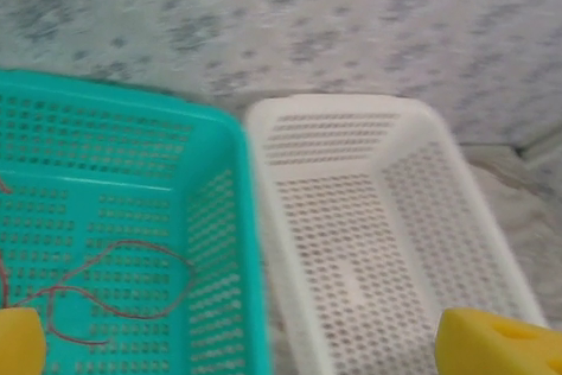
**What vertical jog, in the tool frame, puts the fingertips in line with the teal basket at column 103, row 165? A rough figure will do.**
down: 12 cm

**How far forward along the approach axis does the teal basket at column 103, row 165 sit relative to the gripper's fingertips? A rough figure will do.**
33 cm

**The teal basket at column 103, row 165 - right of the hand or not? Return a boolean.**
false

